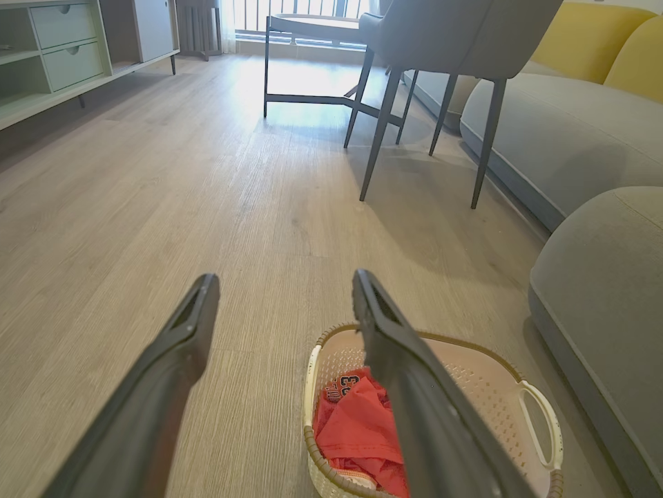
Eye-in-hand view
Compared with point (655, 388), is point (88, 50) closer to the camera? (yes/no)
No
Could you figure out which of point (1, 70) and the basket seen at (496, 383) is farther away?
Point (1, 70)
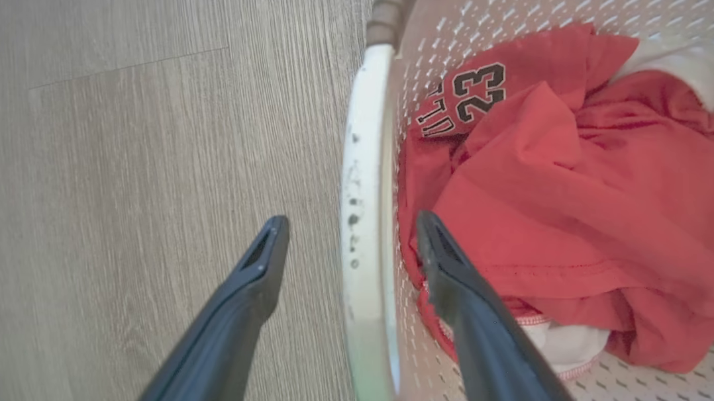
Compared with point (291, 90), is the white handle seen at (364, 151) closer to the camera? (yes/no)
Yes
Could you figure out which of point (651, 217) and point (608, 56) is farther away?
Point (608, 56)
